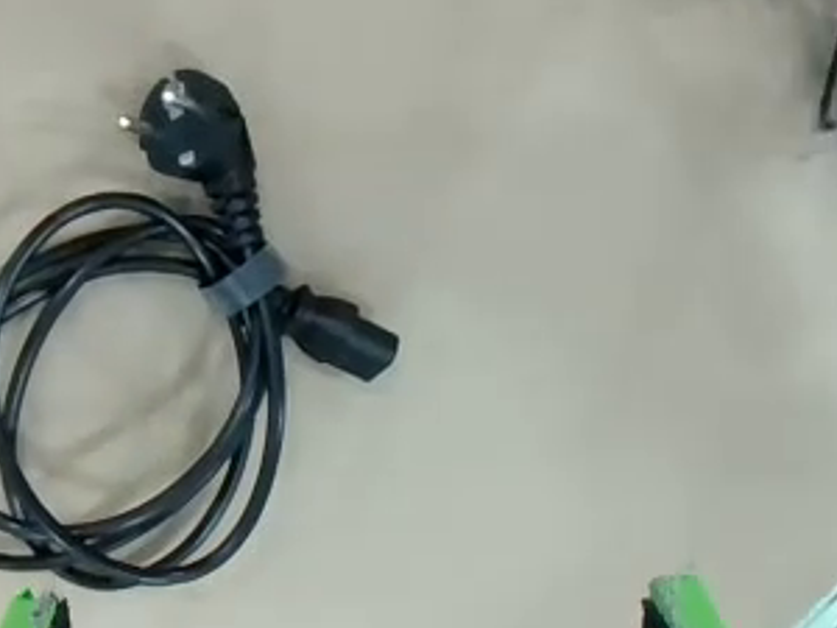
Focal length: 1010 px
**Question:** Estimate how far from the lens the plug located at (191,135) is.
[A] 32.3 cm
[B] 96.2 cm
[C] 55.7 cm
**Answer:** A

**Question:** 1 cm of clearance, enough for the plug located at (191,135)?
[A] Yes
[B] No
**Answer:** B

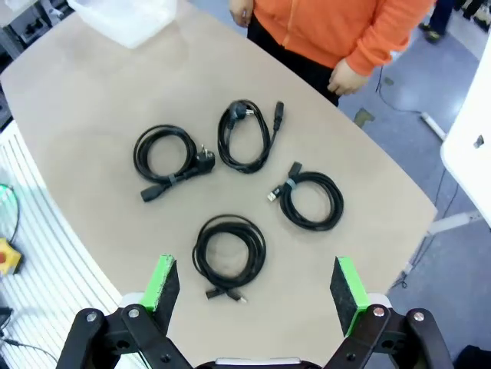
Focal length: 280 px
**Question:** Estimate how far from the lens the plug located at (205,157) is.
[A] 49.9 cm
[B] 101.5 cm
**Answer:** A

